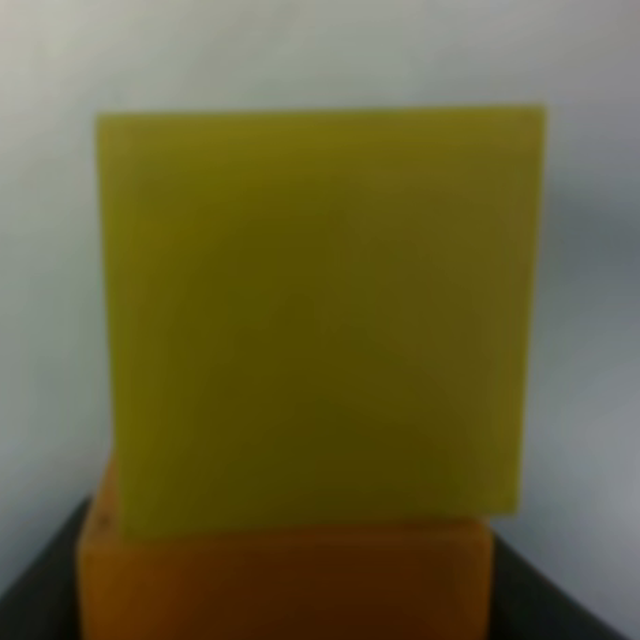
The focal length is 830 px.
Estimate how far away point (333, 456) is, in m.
0.092
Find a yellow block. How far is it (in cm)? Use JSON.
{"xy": [320, 273], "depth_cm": 8.7}
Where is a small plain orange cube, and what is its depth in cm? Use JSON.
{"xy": [401, 590], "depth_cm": 9.5}
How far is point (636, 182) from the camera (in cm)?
13.2
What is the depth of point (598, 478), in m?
0.144
